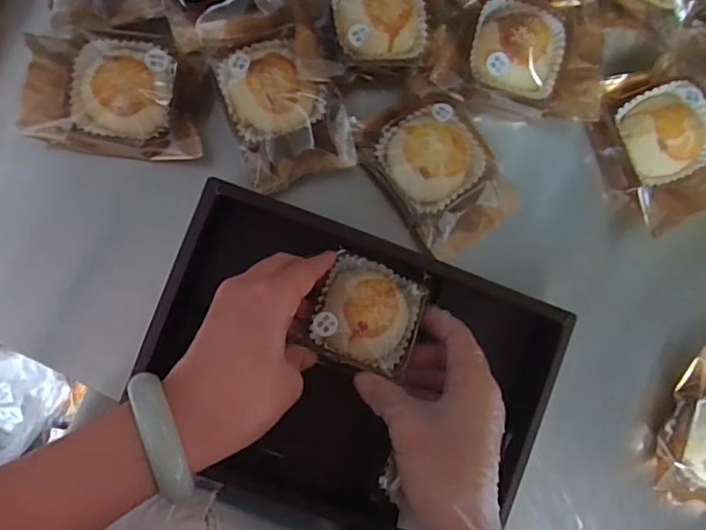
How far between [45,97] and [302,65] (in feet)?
0.58

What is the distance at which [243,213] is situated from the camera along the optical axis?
39.2 centimetres

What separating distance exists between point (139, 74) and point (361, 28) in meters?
0.15

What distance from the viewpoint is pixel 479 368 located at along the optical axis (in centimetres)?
32.3

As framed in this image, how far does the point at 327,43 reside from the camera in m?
0.38

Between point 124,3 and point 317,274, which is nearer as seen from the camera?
point 317,274

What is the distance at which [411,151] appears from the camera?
37.6 centimetres

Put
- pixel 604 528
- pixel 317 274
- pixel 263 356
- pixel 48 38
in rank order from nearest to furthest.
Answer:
pixel 263 356 → pixel 317 274 → pixel 48 38 → pixel 604 528

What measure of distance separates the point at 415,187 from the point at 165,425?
21.7 centimetres

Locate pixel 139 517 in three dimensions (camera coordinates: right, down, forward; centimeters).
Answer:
(-12.0, 14.1, 31.3)

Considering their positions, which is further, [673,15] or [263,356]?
[673,15]

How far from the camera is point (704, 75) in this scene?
0.45 meters

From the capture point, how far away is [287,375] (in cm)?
29.3

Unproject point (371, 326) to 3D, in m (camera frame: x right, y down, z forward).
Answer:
(0.012, 0.038, 0.345)

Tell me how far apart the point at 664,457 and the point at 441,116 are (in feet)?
0.98

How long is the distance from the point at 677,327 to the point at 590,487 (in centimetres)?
14.3

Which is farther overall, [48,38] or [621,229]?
[621,229]

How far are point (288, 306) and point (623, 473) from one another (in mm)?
308

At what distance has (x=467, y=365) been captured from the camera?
325 mm

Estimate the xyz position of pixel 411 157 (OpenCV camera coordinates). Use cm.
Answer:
(3.9, -7.2, 37.5)

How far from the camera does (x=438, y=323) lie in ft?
1.16

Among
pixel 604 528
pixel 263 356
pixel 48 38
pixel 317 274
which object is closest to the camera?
pixel 263 356

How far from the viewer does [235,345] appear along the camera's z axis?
0.27 meters
